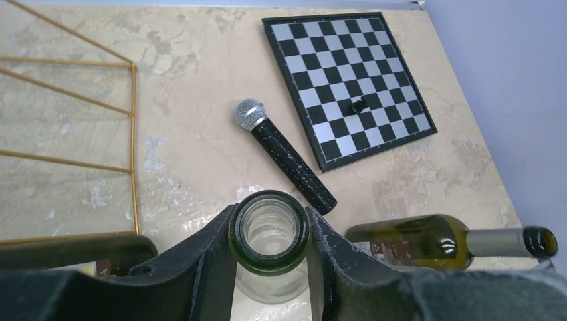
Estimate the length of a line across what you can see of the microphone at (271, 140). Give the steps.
True size ≈ 22.8 cm
Endpoints: (241, 101), (327, 213)
Size in the image = √((327 − 241)² + (213 − 101)²) = 141 px
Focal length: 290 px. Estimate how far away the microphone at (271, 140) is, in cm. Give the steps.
Distance from the camera = focal length × true size / size in the image = 290 × 22.8 / 141 = 46.9 cm
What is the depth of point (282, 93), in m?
0.540
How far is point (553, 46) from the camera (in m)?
0.588
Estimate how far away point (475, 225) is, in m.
0.631
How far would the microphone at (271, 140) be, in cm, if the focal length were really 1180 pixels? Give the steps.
Distance from the camera = focal length × true size / size in the image = 1180 × 22.8 / 141 = 190.8 cm
